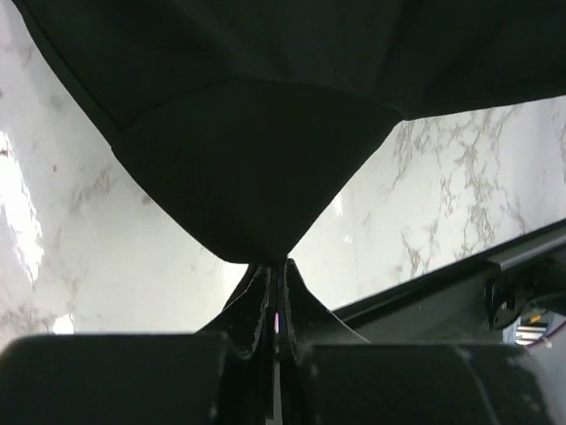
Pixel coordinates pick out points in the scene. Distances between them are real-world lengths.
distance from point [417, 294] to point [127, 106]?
roughly 33.1 cm

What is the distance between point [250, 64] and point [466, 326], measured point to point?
roughly 38.8 cm

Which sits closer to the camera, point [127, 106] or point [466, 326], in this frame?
point [127, 106]

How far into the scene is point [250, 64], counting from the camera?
roughly 24.3 cm

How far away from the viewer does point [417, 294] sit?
roughly 40.3 cm

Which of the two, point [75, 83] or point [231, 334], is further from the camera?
point [75, 83]

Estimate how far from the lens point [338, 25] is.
roughly 27.1 cm

